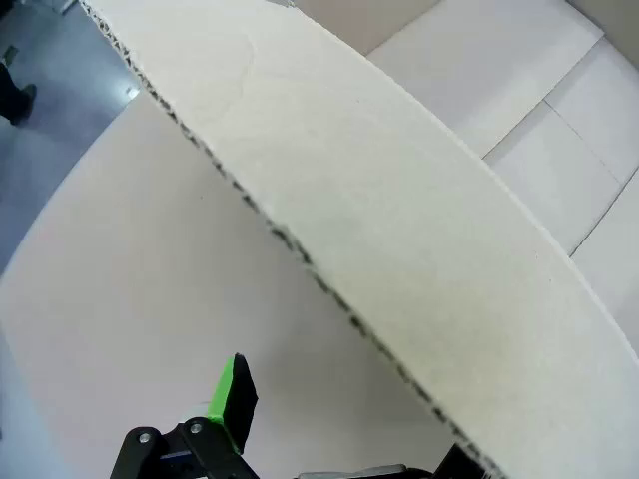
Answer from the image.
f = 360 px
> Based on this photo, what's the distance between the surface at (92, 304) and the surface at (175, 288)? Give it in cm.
Roughly 10.2 centimetres.
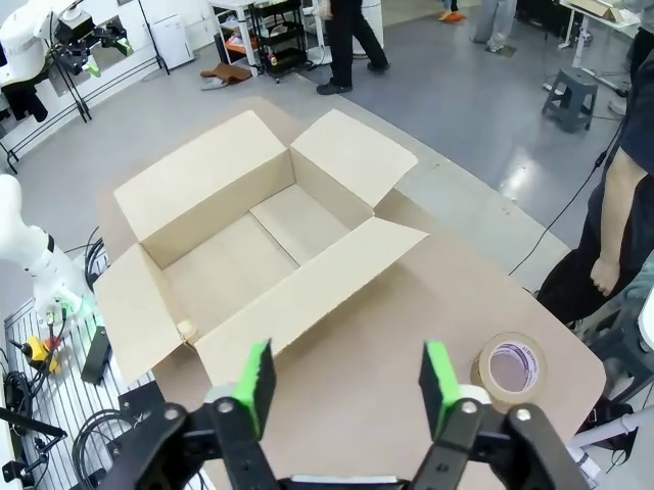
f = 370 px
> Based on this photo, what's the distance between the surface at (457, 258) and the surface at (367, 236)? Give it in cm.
Roughly 20.3 centimetres.
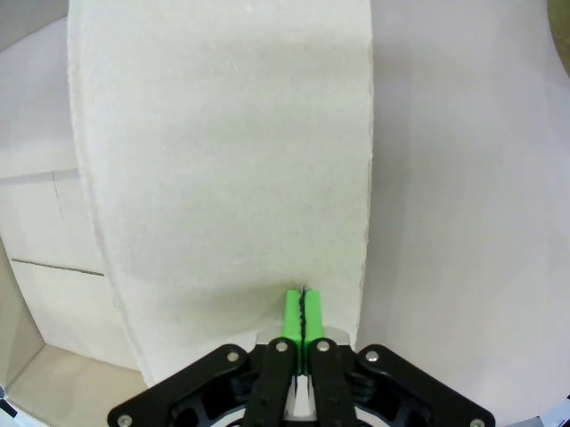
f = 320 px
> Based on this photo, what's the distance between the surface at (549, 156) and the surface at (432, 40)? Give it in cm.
Roughly 12.1 centimetres.
